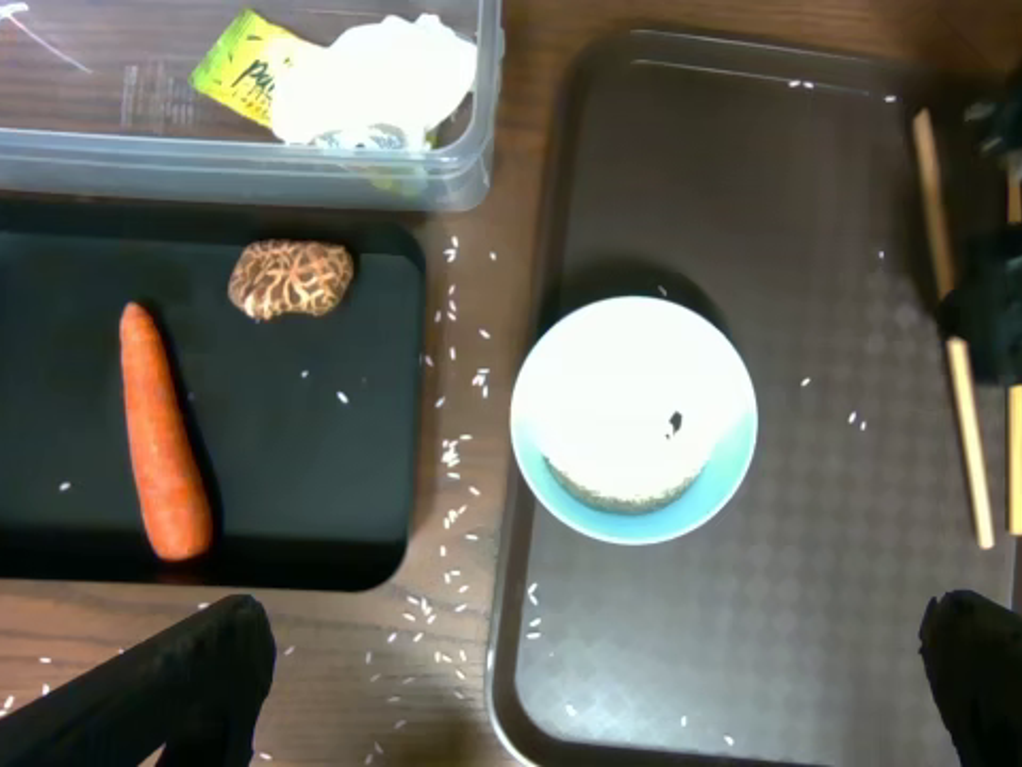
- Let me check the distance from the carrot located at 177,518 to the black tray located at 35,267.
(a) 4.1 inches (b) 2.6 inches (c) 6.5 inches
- (c)
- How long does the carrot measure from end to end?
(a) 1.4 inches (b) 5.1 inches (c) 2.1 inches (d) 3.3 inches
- (b)
